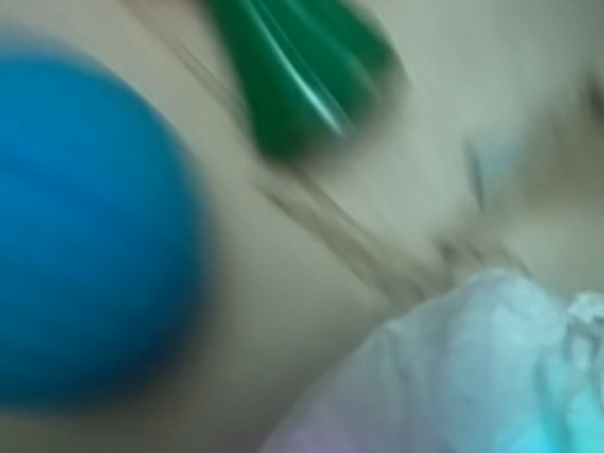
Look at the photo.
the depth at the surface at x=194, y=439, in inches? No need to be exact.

It's 4in away.

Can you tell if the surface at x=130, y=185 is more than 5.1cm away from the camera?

Yes

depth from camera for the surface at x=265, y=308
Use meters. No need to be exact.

It's 0.10m away.

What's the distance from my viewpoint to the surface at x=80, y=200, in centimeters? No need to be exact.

Roughly 7cm from the viewpoint.

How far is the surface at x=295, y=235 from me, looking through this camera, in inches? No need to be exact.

4in or so.

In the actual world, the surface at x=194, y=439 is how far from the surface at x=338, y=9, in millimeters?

Estimated: 61mm.

